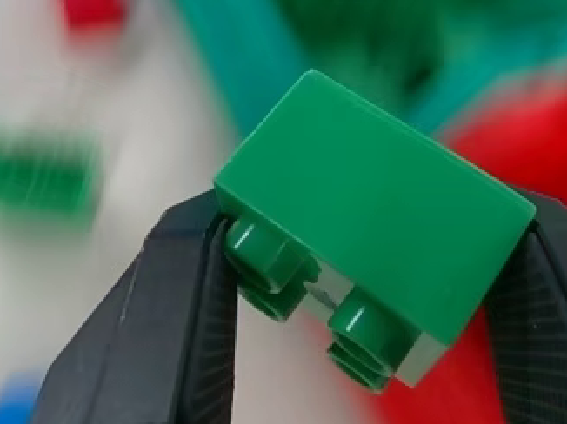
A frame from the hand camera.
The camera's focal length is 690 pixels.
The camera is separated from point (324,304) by 9 centimetres.
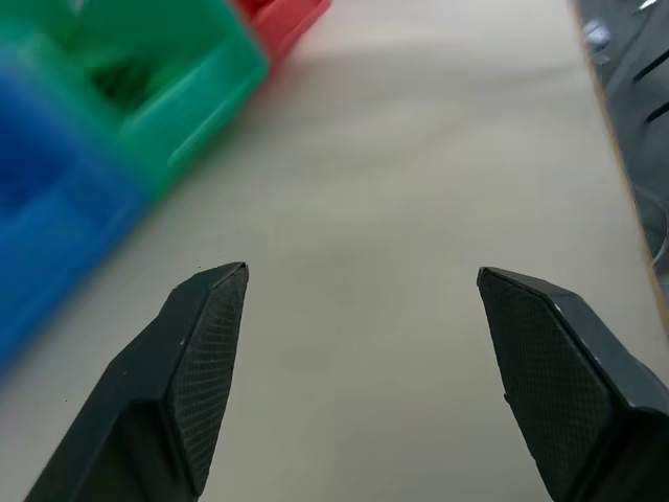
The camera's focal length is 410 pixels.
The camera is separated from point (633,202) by 22 centimetres.
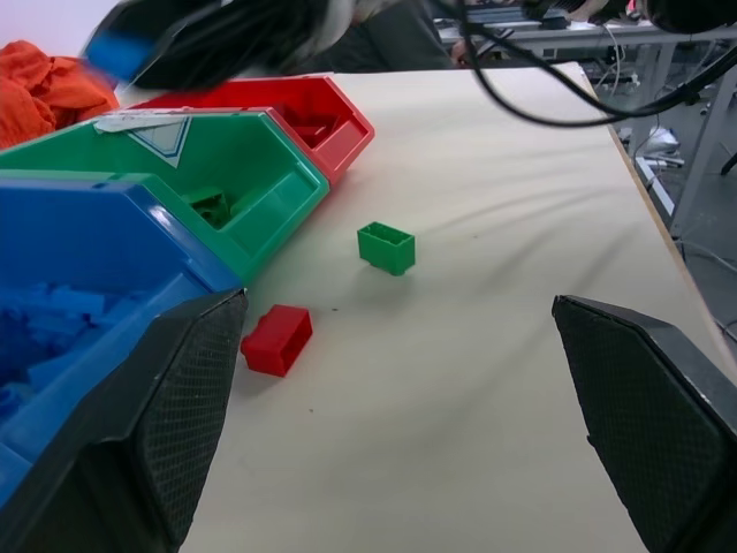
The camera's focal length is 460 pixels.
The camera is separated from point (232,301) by 9 centimetres.
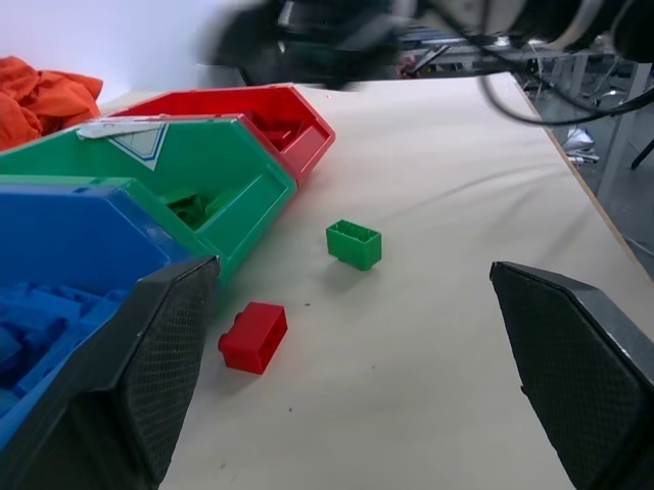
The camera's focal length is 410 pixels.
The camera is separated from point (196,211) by 30 centimetres.
